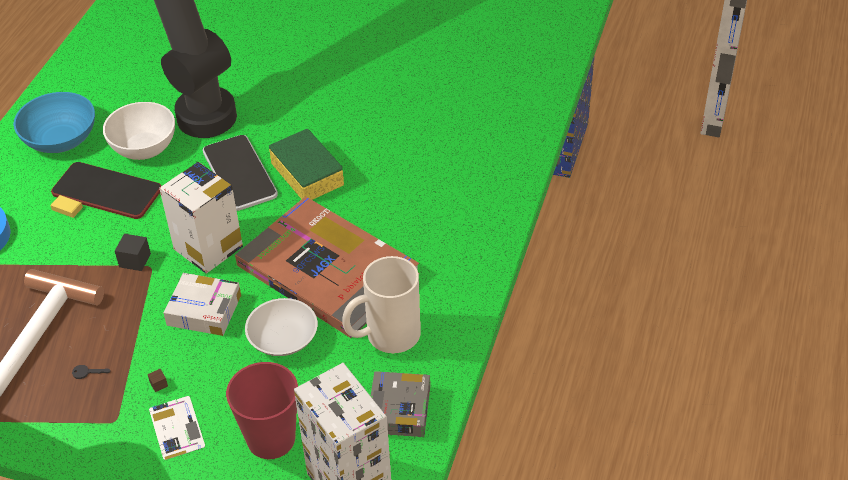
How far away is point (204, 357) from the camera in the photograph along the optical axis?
68.58 inches

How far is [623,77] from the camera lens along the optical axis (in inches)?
140.67

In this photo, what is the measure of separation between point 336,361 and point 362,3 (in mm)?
786

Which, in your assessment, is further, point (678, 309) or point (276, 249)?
point (678, 309)

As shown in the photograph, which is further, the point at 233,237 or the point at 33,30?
the point at 33,30

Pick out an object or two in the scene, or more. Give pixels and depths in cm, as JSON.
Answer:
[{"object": "key", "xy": [85, 371], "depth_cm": 172.5}, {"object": "phone", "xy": [241, 171], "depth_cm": 197.5}]

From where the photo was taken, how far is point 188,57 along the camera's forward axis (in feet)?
6.369

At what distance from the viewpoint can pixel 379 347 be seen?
173.9cm

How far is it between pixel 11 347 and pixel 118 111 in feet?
1.491

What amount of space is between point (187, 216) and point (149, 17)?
0.617m

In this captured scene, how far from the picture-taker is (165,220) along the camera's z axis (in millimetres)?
1919

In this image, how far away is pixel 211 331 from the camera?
1.765 metres

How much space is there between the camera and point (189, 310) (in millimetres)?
1761

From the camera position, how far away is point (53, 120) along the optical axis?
2064mm

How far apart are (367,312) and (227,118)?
19.22 inches

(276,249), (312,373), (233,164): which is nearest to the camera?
(312,373)

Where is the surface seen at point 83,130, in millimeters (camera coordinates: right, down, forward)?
(-522, -168, 1993)

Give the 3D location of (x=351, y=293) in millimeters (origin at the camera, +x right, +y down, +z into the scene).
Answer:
(-99, 73, 1784)
